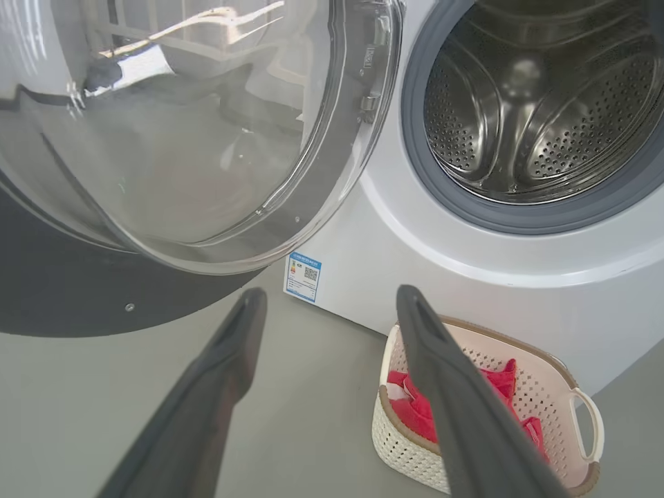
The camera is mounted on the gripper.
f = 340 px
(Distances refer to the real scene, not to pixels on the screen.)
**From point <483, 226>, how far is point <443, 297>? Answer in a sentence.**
Between point <483, 226> and point <443, 297>, the distance is 0.141 m.

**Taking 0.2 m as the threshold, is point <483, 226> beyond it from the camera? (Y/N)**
Y

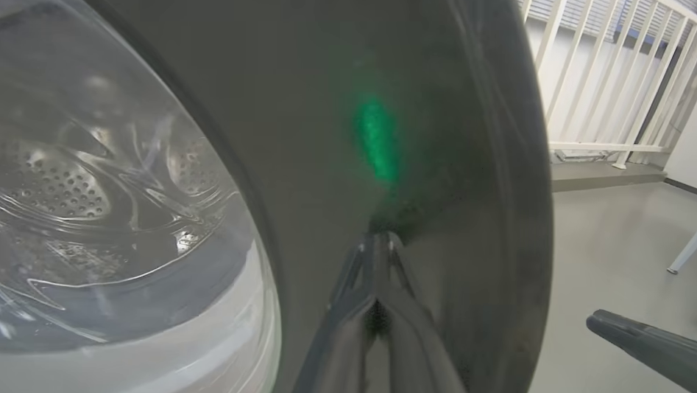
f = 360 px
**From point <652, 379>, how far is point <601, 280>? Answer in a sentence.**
Between point <652, 379> and point <601, 280>, the distance is 0.346 m.

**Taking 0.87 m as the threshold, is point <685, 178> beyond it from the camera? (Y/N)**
Y

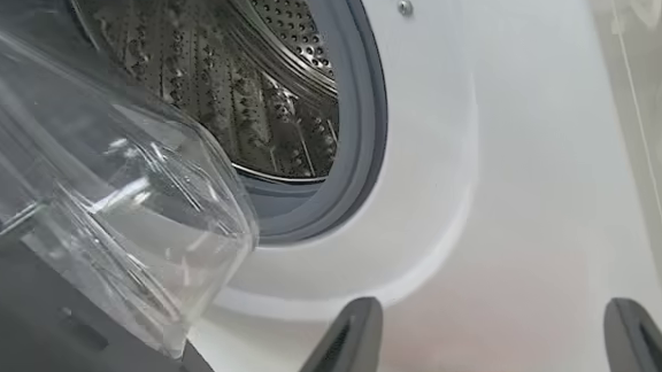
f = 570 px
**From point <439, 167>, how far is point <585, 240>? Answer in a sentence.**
Between point <439, 167> and point <585, 240>, the distance is 0.112 m.

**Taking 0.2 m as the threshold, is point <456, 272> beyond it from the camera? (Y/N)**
Y

